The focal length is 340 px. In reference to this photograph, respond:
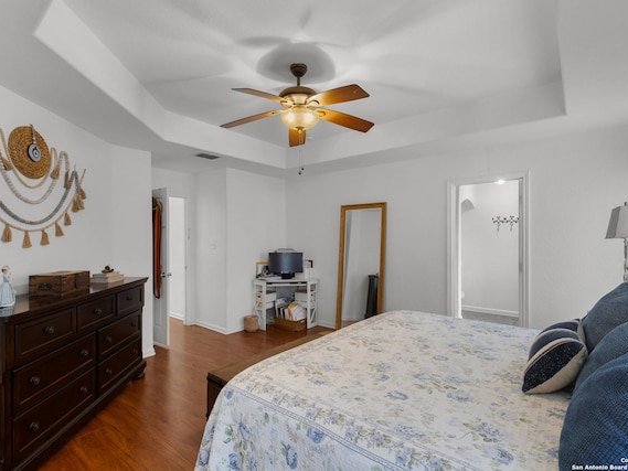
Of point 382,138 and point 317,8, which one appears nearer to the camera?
point 317,8

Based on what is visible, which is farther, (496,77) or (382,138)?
(382,138)

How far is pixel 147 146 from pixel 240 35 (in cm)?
193

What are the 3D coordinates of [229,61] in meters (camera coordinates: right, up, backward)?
(-0.62, 1.27, -2.45)

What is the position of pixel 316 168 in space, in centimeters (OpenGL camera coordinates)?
(3, 95, -475)

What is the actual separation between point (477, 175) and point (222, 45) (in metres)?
2.92

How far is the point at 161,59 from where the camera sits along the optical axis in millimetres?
2414

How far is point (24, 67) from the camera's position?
2.00 m

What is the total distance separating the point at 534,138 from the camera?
336 centimetres

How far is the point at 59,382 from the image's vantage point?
2.13 meters

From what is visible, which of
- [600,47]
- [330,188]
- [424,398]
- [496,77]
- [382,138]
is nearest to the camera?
[424,398]

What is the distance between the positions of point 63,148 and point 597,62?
12.7 ft

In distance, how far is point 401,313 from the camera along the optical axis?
281 centimetres

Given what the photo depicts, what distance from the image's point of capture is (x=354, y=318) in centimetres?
480

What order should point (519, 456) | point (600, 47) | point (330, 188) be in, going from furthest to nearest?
1. point (330, 188)
2. point (600, 47)
3. point (519, 456)

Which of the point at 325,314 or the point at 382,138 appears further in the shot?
the point at 325,314

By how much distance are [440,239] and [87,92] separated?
3.65 m

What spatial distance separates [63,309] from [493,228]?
17.5 ft

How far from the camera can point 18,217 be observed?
2.40m

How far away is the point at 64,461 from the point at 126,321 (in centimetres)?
112

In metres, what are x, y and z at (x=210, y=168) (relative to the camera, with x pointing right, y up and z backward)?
(-1.45, 0.94, -4.71)

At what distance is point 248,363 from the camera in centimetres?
214

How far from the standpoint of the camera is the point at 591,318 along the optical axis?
1.70 m
